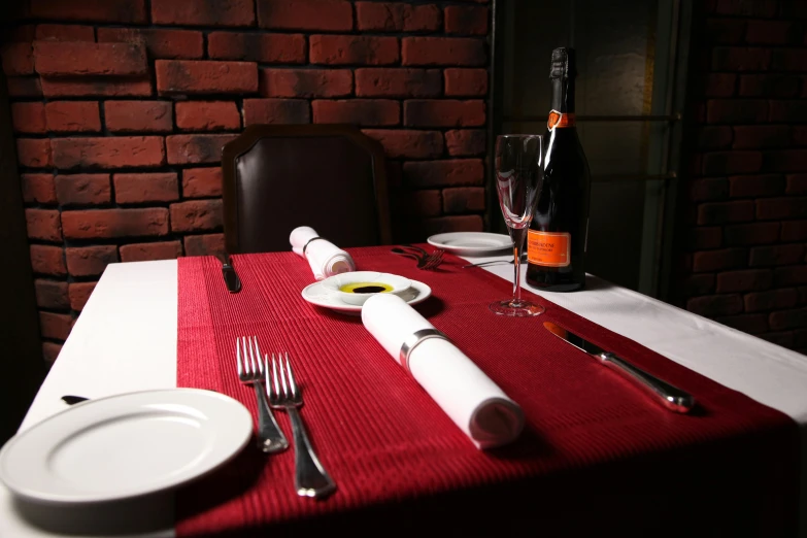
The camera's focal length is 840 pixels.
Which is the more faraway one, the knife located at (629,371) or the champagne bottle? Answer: The champagne bottle
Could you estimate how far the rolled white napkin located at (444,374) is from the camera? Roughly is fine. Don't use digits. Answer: Seven hundred eleven millimetres
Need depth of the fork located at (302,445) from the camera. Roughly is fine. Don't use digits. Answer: Six hundred fifty-five millimetres
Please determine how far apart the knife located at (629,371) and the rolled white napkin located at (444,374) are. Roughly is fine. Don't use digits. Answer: One hundred eighty-seven millimetres
